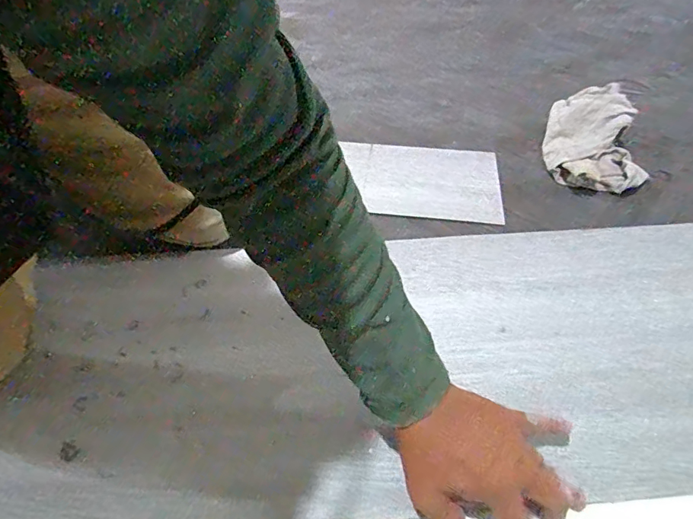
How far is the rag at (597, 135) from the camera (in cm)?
64.8
